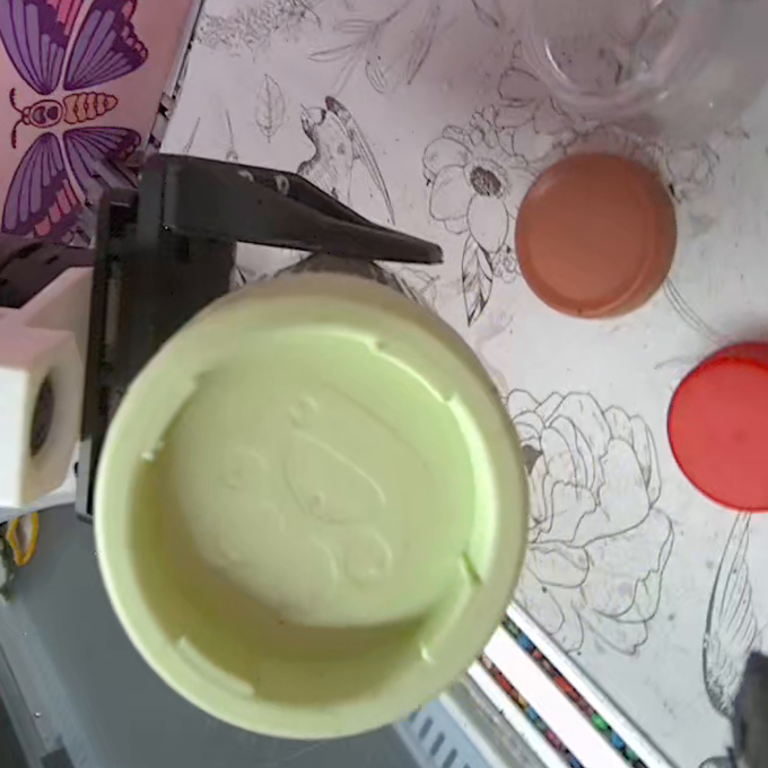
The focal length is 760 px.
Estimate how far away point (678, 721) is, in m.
0.384
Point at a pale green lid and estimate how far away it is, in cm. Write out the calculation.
Location: (310, 478)
Endpoints: (193, 320), (427, 699)
Size in pixels = √((427 - 193)² + (699 - 320)²) = 445 px
Real size ≈ 8.2 cm
Distance = focal length · real size / size in pixels = 760 · 8.2 / 445 = 14.0 cm
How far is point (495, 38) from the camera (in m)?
0.462
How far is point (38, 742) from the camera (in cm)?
82.8
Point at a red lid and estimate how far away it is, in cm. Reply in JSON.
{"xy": [755, 412], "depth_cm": 33.5}
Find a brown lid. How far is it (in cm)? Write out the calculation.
Location: (596, 215)
Endpoints: (516, 236), (675, 236)
Size in pixels = 675 - 516 = 159 px
Real size ≈ 8.2 cm
Distance = focal length · real size / size in pixels = 760 · 8.2 / 159 = 39.2 cm
